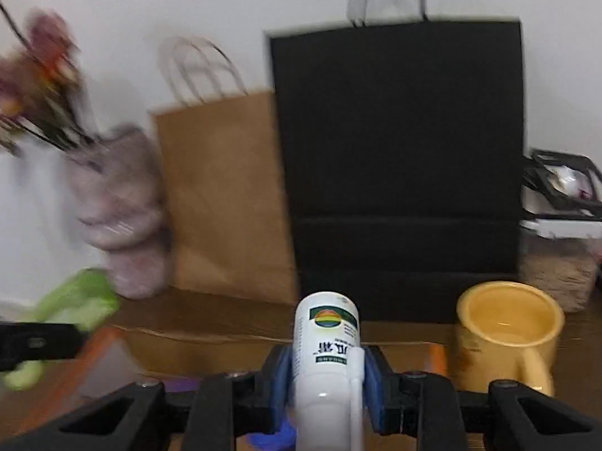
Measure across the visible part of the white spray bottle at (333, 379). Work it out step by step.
True size ≈ 2.1 cm
Edge pixels: (293, 379), (362, 380)
Apparent size = √((362 - 293)² + (380 - 379)²) = 69 px
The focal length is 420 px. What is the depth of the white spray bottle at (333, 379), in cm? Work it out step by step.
Distance = focal length × true size / apparent size = 420 × 2.1 / 69 = 12.8 cm
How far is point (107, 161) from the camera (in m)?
0.483
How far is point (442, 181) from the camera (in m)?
0.391
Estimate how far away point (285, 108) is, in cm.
40.1
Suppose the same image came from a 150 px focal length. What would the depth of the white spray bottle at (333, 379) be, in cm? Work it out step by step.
Distance = focal length × true size / apparent size = 150 × 2.1 / 69 = 4.6 cm
